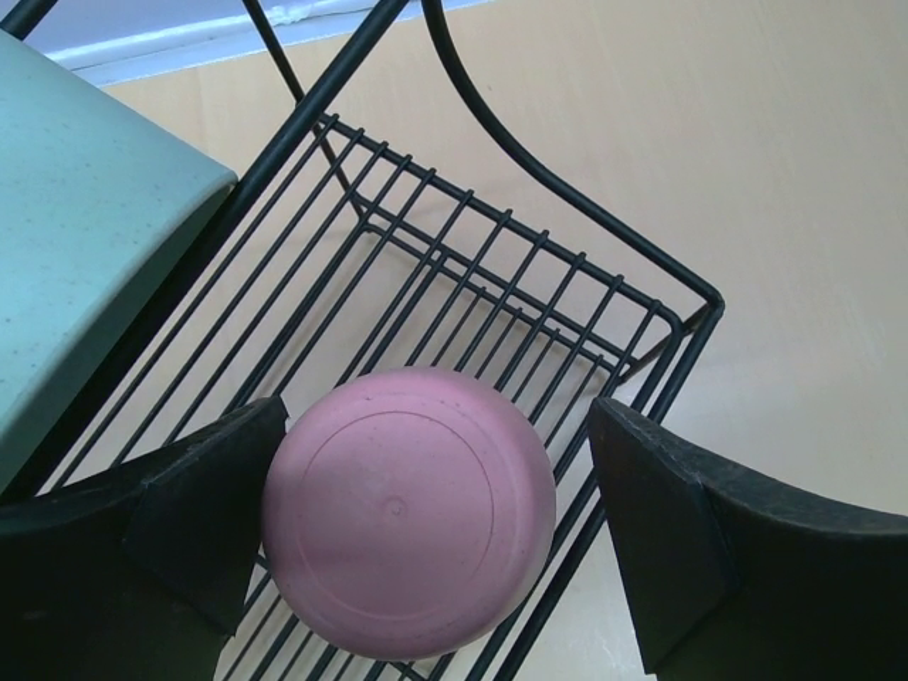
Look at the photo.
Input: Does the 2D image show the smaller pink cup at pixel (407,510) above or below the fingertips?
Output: below
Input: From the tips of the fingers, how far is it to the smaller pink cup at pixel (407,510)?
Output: 1.9 in
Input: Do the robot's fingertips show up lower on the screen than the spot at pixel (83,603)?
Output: no
